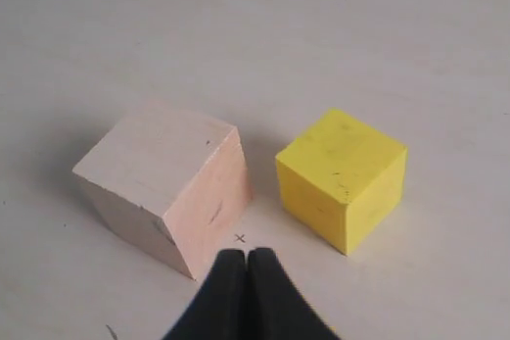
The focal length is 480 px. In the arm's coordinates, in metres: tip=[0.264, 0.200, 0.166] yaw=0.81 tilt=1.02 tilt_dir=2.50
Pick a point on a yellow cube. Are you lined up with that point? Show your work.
Yellow cube: pixel (342, 174)
Going straight down, the gripper lands: below the image
Gap right in the image ≈ 0.038 m
Gap up in the image ≈ 0.125 m
Image right, in the arm's axes = (cos(yaw), sin(yaw)) = (cos(0.81), sin(0.81)) = (0.689, 0.724)
Image up, in the arm's axes = (-sin(yaw), cos(yaw)) = (-0.724, 0.689)
Move = gap right · image right + gap up · image up = 0.038 · (0.689, 0.724) + 0.125 · (-0.724, 0.689) = (-0.064, 0.114) m
Goal = tip + move = (0.264, 0.200) + (-0.064, 0.114) = (0.200, 0.314) m
Distance to move = √((-0.064)² + 0.114²) = 0.131 m
Lined up (within 0.02 m)? 0.131 ≥ 0.02, so no
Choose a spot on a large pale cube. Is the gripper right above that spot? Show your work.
Large pale cube: pixel (164, 184)
Going straight down, the gripper lands: below the image
Gap right in the image ≈ -0.069 m
Gap up in the image ≈ 0.115 m
Image right, in the arm's axes = (cos(yaw), sin(yaw)) = (cos(0.81), sin(0.81)) = (0.689, 0.724)
Image up, in the arm's axes = (-sin(yaw), cos(yaw)) = (-0.724, 0.689)
Move = gap right · image right + gap up · image up = -0.069 · (0.689, 0.724) + 0.115 · (-0.724, 0.689) = (-0.131, 0.029) m
Goal = tip + move = (0.264, 0.200) + (-0.131, 0.029) = (0.133, 0.229) m
Distance to move = √((-0.131)² + 0.029²) = 0.134 m
Lined up (within 0.02 m)? 0.134 ≥ 0.02, so no
